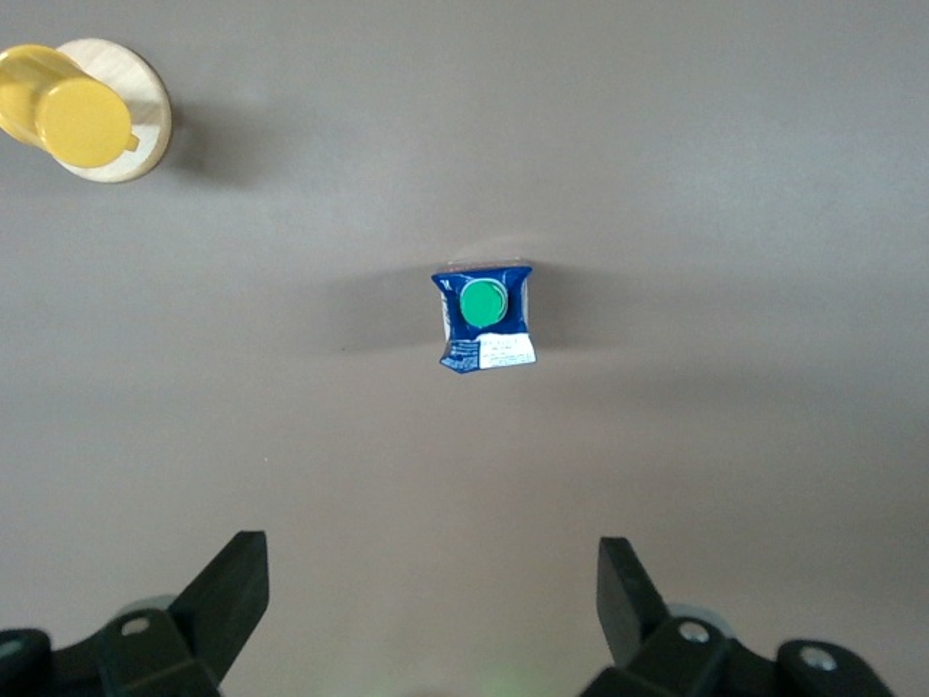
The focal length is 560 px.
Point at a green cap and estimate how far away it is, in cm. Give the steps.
Location: (482, 294)
Opposite edges: (484, 279), (484, 327)
Apparent span = 327 - 279 = 48 px
Actual span ≈ 3.2 cm
Depth = focal length × actual span / apparent span = 560 × 3.2 / 48 = 37.3 cm
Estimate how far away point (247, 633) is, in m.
0.138
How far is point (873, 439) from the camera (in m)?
0.609
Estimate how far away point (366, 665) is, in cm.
67.6
